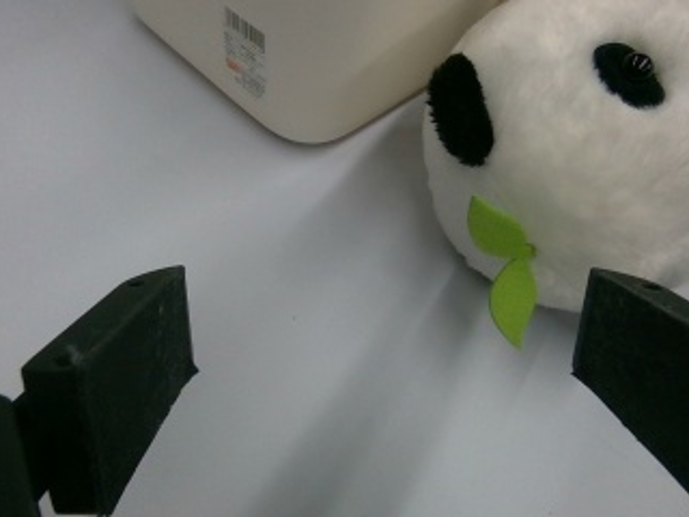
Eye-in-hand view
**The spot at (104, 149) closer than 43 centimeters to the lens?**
yes

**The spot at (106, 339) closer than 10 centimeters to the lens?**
yes

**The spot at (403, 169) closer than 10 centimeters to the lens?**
no

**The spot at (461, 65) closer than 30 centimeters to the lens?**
yes

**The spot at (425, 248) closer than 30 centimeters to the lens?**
yes

